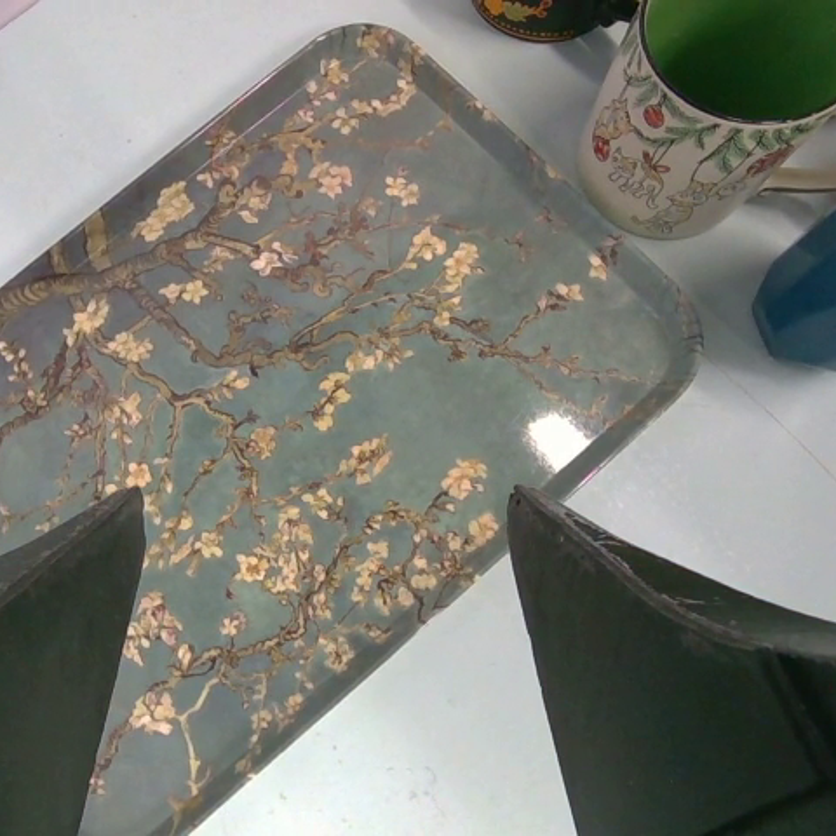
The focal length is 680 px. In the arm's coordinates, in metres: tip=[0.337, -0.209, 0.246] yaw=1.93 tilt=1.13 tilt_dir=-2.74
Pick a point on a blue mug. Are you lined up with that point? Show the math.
Blue mug: at (821, 296)
Going straight down, the gripper lands at: (368, 556)
Gap right in the picture ≈ 0.215 m
Gap up in the picture ≈ 0.112 m
Picture right, in the arm's axes = (cos(yaw), sin(yaw)) = (cos(1.93), sin(1.93)) = (-0.352, 0.936)
Picture up, in the arm's axes = (-sin(yaw), cos(yaw)) = (-0.936, -0.352)
Move = gap right × picture right + gap up × picture up = 0.215 × (-0.352, 0.936) + 0.112 × (-0.936, -0.352) = (-0.181, 0.162) m
Goal = tip + move = (0.337, -0.209) + (-0.181, 0.162) = (0.156, -0.047) m
Length of the move = √((-0.181)² + 0.162²) = 0.243 m
Lined up (within 0.02 m)? 0.243 ≥ 0.02, so no
